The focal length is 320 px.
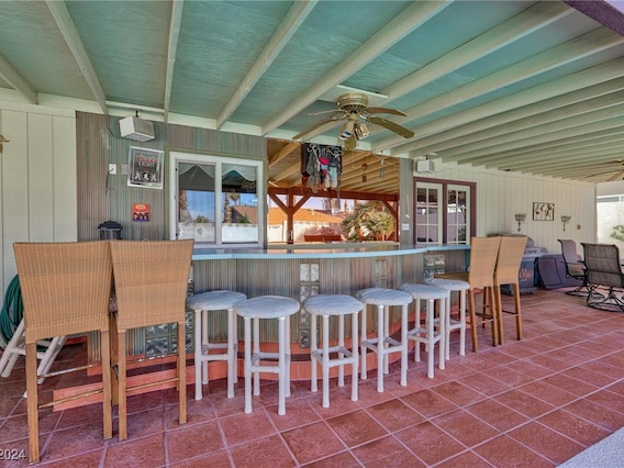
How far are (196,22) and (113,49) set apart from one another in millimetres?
836

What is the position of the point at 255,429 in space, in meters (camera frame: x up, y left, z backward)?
(-1.24, 0.36, -2.02)

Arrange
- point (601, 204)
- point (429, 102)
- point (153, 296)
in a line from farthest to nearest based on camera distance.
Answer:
1. point (601, 204)
2. point (429, 102)
3. point (153, 296)

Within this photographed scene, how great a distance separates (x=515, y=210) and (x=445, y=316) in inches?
217

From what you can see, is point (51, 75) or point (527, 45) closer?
point (527, 45)

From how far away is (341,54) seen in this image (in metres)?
2.48

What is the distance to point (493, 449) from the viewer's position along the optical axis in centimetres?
180

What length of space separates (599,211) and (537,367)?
11833mm

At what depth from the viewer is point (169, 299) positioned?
2037mm

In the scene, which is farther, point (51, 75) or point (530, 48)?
point (51, 75)

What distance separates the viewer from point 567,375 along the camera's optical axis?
8.91ft

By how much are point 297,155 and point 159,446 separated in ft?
16.2

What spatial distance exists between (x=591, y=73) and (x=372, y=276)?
8.52 ft

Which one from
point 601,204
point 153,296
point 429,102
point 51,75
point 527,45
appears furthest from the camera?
point 601,204

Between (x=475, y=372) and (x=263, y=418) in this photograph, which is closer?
(x=263, y=418)

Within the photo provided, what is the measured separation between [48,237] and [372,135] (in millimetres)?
4245

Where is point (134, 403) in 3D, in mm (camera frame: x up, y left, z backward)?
(-1247, 1302, -2338)

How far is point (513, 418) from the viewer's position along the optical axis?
2.10 m

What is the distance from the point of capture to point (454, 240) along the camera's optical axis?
6465 mm

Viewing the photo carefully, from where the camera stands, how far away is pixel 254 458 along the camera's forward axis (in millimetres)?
1745

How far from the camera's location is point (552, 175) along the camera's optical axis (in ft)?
24.9

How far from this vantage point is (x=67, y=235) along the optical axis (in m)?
3.45

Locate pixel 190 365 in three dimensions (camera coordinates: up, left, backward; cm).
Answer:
(-116, 107, -280)
